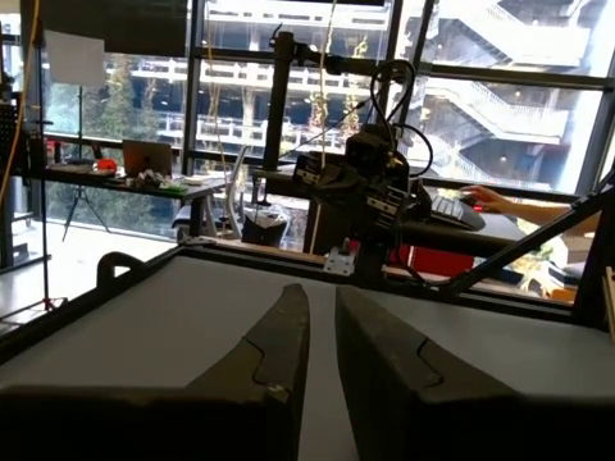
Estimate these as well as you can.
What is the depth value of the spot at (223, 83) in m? 3.28 metres
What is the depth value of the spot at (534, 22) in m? 3.03 metres
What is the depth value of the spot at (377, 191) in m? 0.62 metres
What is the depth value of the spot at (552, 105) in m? 3.15 metres
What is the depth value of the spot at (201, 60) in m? 3.24 metres
